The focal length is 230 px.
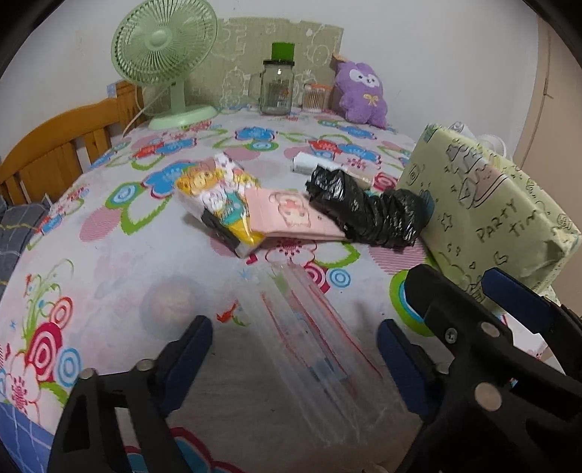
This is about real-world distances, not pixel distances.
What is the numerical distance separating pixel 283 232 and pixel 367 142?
1.143ft

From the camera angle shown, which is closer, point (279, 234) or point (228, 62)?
point (279, 234)

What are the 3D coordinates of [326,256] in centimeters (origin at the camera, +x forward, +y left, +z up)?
(17.1, -2.7, -1.5)

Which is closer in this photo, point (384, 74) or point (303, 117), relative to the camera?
point (303, 117)

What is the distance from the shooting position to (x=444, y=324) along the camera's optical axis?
0.06 meters

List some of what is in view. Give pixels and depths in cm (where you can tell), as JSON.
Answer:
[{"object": "flowered tablecloth", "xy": [115, 256], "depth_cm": 15.2}, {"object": "cartoon-printed packet", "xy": [220, 196], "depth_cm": 14.9}, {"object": "glass jar", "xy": [278, 88]}, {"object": "crumpled black plastic bag", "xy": [369, 215], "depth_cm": 16.8}, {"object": "pink tissue pack", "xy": [291, 215], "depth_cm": 16.0}, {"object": "purple plush", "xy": [362, 95], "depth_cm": 49.3}]

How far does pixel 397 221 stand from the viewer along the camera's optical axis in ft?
0.56

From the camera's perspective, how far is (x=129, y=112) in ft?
1.54

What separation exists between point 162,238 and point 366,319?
16.8 cm

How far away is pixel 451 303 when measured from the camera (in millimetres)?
65

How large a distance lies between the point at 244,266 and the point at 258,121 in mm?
397

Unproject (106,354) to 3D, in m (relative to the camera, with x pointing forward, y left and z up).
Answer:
(0.094, 0.116, -0.070)

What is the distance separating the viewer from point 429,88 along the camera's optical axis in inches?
23.02

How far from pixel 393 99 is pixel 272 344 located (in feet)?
2.65

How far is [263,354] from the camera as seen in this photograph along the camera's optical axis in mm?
113

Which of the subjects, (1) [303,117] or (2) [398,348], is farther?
(1) [303,117]

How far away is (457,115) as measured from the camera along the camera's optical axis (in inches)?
25.72

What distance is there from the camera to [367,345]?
0.12 meters
